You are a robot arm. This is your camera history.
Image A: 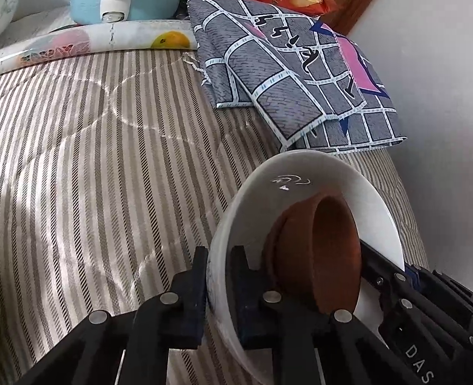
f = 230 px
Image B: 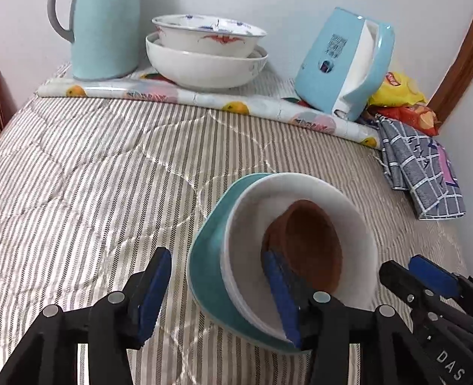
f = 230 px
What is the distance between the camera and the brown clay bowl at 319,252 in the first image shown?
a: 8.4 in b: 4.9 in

b

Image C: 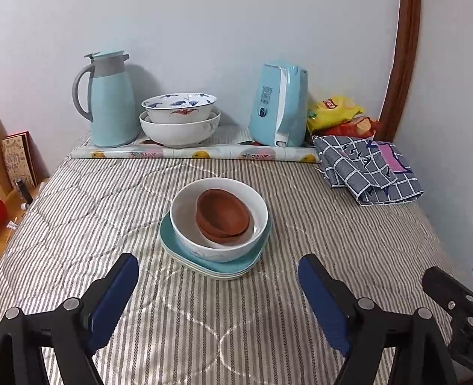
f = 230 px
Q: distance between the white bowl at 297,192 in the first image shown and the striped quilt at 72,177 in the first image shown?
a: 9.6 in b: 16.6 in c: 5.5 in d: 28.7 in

c

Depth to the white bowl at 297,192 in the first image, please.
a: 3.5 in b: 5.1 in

b

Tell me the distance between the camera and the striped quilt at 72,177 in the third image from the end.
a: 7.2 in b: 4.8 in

b

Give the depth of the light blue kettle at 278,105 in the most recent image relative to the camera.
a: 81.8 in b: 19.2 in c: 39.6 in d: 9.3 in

b

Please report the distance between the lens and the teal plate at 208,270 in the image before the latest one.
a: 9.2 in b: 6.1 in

b

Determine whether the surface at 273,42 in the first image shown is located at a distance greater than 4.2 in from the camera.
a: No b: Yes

b

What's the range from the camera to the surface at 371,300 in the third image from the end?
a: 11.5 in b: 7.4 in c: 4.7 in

c

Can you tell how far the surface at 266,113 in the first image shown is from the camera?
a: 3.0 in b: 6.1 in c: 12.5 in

b

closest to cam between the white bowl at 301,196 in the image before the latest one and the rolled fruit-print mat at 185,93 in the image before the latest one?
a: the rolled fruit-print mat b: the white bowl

b

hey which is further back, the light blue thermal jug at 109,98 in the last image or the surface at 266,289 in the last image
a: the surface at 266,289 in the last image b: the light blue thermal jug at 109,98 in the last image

b

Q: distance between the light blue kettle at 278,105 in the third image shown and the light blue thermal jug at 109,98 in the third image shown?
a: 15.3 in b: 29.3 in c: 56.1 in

a

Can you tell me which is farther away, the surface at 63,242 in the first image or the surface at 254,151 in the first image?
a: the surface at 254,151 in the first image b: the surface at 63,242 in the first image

a

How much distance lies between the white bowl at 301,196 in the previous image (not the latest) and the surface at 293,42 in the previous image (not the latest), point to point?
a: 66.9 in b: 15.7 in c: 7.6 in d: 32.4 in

b

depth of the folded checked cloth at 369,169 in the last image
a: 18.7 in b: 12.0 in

a

